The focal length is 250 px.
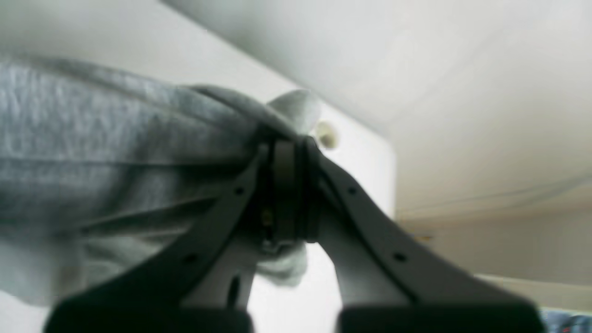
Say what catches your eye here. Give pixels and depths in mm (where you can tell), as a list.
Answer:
- round table grommet (326,135): 542 mm
- T-shirt (115,139)

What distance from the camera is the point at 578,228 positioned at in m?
0.94

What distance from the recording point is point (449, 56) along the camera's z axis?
48.7 centimetres

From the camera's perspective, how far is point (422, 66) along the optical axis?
1.700 ft

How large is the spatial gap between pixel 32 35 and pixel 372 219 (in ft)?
1.49

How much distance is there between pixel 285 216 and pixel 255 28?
515mm

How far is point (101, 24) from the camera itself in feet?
1.16

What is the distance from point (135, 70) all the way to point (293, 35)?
11.71 inches

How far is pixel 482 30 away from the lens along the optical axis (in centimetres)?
43.4

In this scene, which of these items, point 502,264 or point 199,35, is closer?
point 199,35

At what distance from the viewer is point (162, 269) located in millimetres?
55

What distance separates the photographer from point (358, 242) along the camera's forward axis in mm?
67

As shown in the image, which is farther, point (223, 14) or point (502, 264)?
point (502, 264)

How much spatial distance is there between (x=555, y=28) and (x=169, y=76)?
0.63 metres

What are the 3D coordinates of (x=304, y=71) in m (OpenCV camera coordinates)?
(0.017, -0.219, 0.585)

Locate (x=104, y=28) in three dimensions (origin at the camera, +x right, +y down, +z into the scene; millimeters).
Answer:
(-272, -195, 354)

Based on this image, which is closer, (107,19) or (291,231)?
(291,231)

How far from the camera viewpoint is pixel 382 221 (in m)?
0.07
